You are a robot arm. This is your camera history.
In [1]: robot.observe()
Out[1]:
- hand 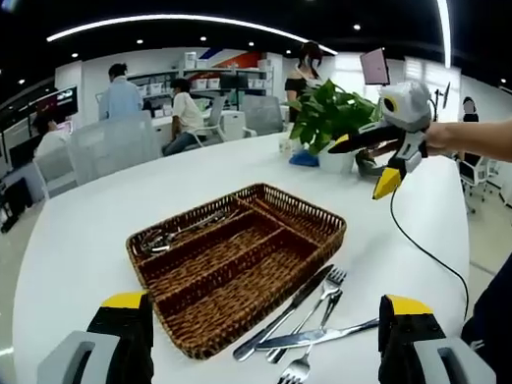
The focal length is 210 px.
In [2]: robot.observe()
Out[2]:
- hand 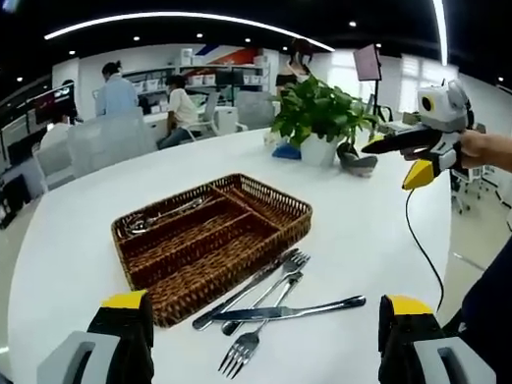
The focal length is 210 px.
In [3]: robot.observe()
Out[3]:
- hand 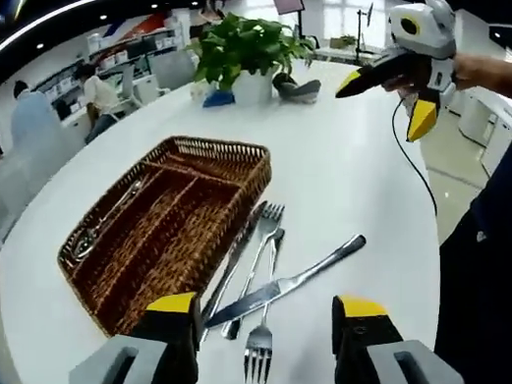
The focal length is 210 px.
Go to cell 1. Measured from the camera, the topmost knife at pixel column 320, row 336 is 21.5 cm away.
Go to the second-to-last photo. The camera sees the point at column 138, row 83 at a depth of 326.4 cm.
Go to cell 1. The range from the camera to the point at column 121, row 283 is 29.0 cm.
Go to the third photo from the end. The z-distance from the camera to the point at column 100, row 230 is 42.5 cm.
